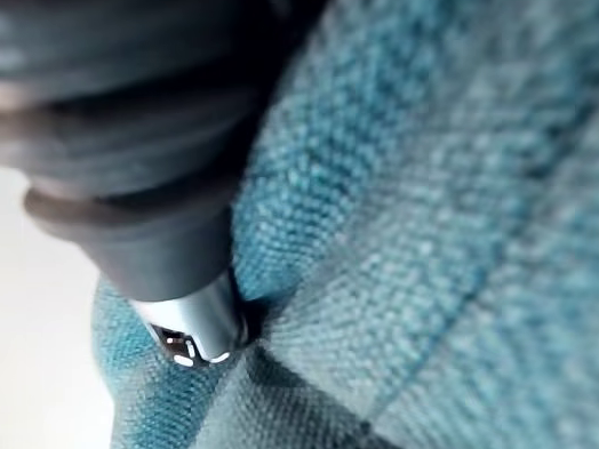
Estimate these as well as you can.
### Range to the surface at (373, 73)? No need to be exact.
6 cm

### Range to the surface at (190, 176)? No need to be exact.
6 cm

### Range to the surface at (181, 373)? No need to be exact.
9 cm

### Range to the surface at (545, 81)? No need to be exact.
5 cm

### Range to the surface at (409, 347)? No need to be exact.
6 cm

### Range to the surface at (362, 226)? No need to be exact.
6 cm

